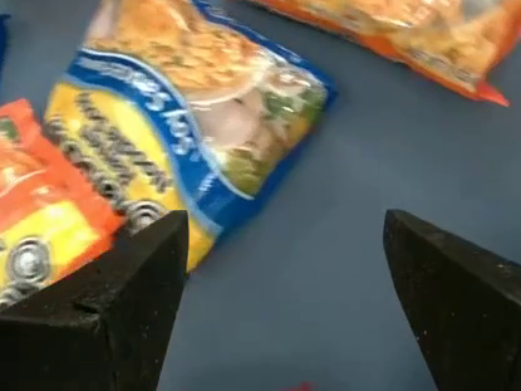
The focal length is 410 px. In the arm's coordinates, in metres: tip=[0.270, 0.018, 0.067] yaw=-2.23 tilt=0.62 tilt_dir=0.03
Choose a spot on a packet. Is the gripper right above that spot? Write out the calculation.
Packet: pixel (188, 103)
Where the gripper would land: (350, 222)
Offset right in the image: about -0.059 m
Offset up in the image: about 0.048 m
Image right, in the arm's axes = (cos(yaw), sin(yaw)) = (cos(-2.23), sin(-2.23)) = (-0.612, -0.790)
Image up, in the arm's axes = (-sin(yaw), cos(yaw)) = (0.790, -0.612)
Move = offset right * image right + offset up * image up = -0.059 * (-0.612, -0.790) + 0.048 * (0.790, -0.612) = (0.074, 0.017) m
New position = tip + move = (0.270, 0.018) + (0.074, 0.017) = (0.344, 0.035) m
Length of the move = sqrt(0.074^2 + 0.017^2) = 0.076 m
Lined up (within 0.02 m)? 0.076 >= 0.02, so no
